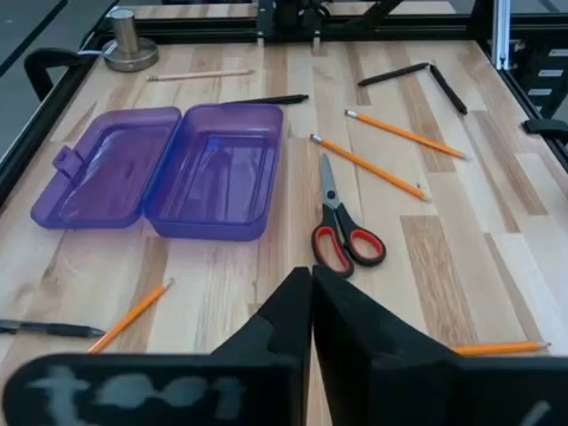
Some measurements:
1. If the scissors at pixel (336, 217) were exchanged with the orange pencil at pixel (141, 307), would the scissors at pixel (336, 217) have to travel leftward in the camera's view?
yes
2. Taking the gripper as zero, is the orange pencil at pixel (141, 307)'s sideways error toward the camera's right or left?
left
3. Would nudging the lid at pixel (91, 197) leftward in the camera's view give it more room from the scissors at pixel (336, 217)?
yes
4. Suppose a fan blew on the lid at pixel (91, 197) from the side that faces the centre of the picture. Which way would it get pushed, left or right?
left
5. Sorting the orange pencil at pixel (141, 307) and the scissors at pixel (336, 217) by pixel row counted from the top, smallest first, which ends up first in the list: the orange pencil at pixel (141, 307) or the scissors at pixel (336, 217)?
the scissors
